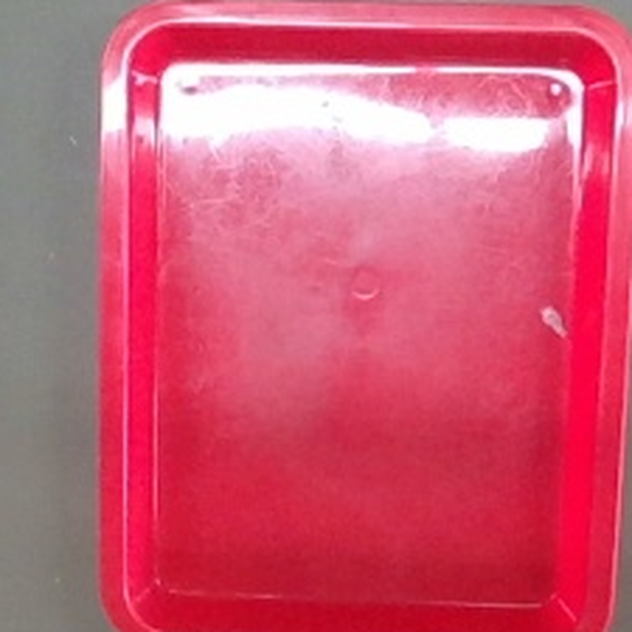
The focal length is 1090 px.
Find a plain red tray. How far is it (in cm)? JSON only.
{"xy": [374, 332], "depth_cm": 57.2}
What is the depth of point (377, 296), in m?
0.570
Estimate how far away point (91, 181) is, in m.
0.571
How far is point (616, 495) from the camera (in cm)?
55.1
